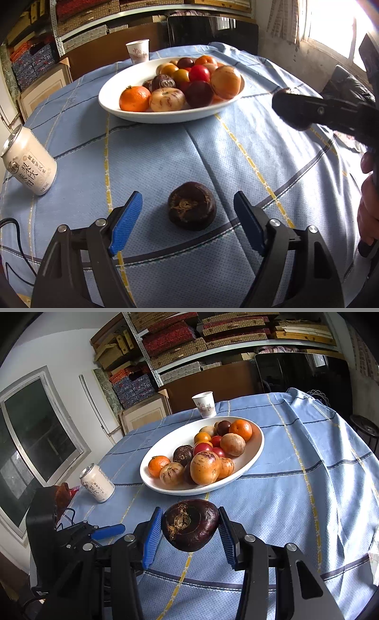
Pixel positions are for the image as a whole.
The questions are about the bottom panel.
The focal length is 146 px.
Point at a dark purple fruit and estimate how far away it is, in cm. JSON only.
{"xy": [190, 529], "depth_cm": 10.1}
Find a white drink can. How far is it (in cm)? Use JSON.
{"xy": [97, 483], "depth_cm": 29.3}
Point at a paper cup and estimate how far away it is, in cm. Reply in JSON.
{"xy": [205, 405], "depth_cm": 44.1}
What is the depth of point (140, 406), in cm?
135.5
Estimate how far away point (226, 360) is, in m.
0.995
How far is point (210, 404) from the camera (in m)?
0.444
